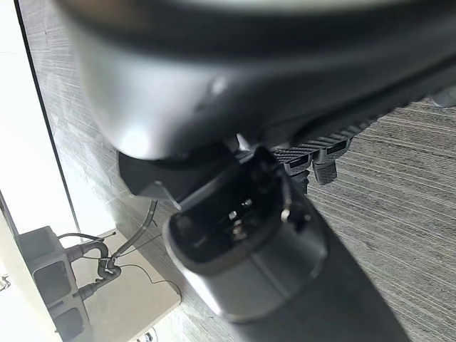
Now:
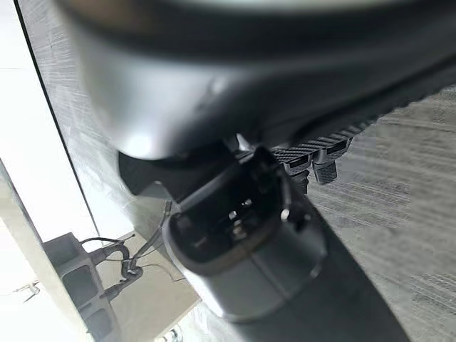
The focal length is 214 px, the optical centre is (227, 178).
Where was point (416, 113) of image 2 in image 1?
[389, 128]
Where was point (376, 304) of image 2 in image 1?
on the gripper
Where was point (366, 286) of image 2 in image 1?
on the gripper
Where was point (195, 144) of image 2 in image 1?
on the gripper
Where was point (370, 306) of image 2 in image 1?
on the gripper
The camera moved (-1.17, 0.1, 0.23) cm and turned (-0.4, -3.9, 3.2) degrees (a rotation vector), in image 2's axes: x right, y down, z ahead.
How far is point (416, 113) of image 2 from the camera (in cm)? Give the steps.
In image 1: (389, 128)
Lens distortion: small
With the camera's turn undone = (389, 128) rotated by (0.4, 3.9, -3.2) degrees = (410, 114)
Parallax in x = 410 - 416 = -6 px, too small to triangulate
Depth ≈ 45.6 cm
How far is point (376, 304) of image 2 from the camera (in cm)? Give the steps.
In image 1: it moves with the camera, so can't triangulate
Depth ≈ 6.7 cm
